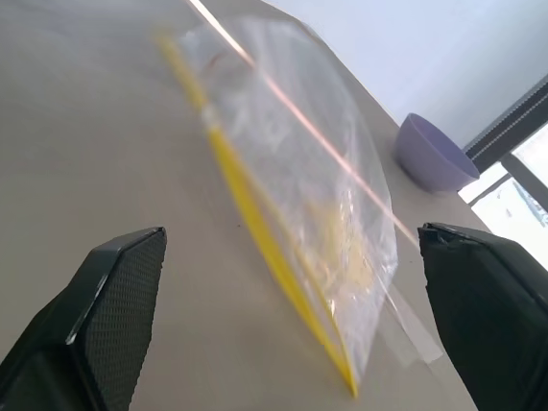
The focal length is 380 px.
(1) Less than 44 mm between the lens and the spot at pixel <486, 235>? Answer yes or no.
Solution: No.
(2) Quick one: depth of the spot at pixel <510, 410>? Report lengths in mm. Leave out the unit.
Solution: 68
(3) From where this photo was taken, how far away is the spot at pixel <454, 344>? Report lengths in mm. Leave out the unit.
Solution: 84
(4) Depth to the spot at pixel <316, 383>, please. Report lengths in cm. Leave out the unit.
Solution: 20.5
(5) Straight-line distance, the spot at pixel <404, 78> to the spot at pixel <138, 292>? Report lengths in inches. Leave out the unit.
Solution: 38.6
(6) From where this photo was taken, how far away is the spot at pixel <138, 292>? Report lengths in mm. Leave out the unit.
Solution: 82
